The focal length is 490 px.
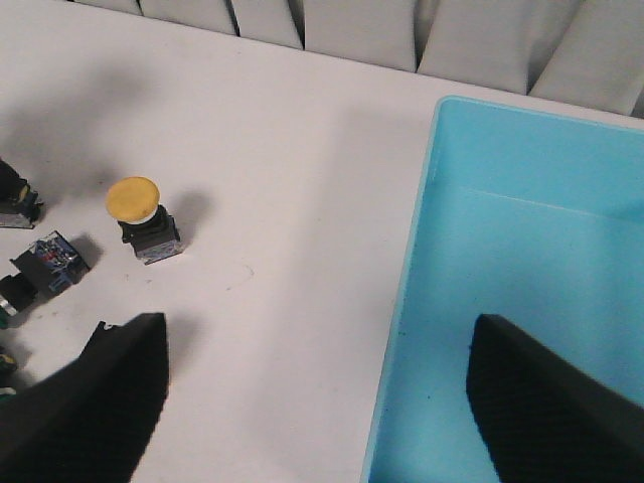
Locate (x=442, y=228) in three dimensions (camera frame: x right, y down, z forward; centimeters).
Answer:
(10.9, -0.1, 43.8)

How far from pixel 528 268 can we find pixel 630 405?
366mm

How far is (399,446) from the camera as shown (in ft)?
1.150

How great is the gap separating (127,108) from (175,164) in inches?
3.72

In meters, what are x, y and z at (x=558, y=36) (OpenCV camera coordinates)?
(0.221, -0.178, 0.460)

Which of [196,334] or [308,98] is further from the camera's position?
[308,98]

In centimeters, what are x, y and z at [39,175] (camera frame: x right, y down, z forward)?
(-26.5, -5.2, 47.4)

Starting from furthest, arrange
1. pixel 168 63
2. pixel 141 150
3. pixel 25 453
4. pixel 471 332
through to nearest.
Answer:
pixel 168 63 > pixel 141 150 > pixel 471 332 > pixel 25 453

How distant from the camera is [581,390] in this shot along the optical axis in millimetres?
81

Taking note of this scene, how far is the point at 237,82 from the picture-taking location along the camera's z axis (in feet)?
1.756

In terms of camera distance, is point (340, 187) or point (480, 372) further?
point (340, 187)

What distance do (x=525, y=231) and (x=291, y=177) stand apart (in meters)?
0.217

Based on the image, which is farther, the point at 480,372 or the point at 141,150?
the point at 141,150

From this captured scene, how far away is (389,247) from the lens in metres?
0.436

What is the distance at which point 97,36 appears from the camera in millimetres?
572

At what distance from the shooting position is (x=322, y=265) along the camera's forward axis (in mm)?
428

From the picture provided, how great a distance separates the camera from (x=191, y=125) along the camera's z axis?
50.6 centimetres

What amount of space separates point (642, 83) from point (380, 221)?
0.274 meters

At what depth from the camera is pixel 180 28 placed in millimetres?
576

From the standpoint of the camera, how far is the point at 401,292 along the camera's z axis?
12.04 inches

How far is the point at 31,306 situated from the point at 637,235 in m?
0.512

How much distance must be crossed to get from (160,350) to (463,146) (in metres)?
0.352

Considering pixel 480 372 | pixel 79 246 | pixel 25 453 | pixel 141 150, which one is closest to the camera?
pixel 25 453
